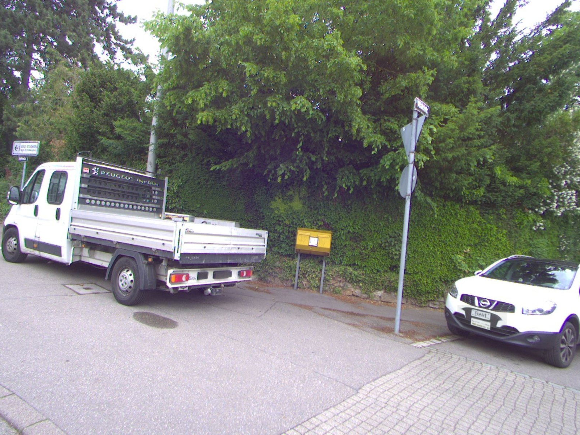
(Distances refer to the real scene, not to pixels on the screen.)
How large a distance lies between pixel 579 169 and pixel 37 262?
13432 mm

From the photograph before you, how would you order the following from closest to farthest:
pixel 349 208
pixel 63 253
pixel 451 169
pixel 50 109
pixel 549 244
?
pixel 63 253 → pixel 451 169 → pixel 349 208 → pixel 549 244 → pixel 50 109

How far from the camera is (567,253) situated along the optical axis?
1090cm

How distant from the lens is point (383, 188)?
908cm

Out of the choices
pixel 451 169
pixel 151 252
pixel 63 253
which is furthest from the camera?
pixel 451 169

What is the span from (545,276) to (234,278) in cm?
695

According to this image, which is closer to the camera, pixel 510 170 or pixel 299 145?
pixel 299 145

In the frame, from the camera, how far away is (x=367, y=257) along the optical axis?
29.4 feet

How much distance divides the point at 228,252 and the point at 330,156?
3.83 m

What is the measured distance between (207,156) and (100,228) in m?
4.12

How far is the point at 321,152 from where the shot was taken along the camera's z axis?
799 centimetres

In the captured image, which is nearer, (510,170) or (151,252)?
(151,252)

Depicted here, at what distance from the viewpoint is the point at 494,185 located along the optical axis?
29.8 feet

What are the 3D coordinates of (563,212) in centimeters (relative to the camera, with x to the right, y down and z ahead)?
(749, -13, 1006)

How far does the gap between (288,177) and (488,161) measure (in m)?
4.88

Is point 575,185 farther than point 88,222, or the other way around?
point 575,185

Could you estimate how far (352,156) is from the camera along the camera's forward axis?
26.8ft

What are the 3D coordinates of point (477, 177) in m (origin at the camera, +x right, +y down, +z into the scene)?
(4.53, -0.93, 8.84)

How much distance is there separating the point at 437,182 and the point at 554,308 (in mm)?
3859

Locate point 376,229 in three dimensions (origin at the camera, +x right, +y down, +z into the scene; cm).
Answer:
(212, 29, 891)

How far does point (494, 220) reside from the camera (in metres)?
9.39

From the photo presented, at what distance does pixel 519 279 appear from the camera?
7572 millimetres

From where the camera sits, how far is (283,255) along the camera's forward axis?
30.1 ft
